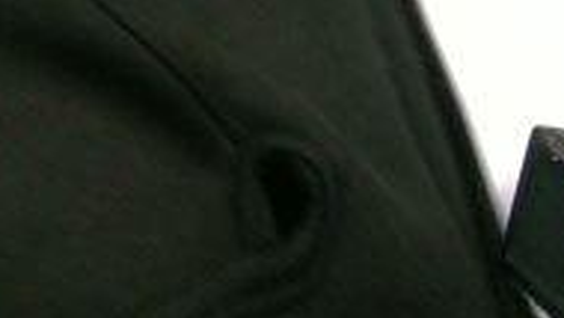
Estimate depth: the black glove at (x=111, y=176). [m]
0.087 m
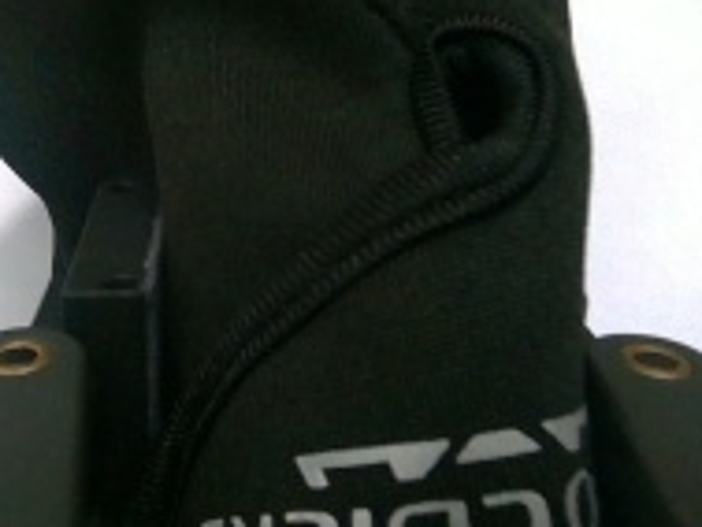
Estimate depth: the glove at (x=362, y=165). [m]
0.080 m
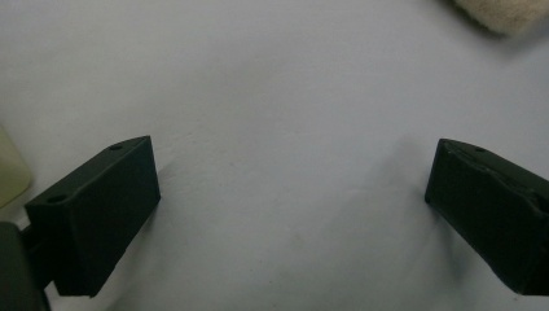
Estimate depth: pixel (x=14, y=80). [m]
0.114 m
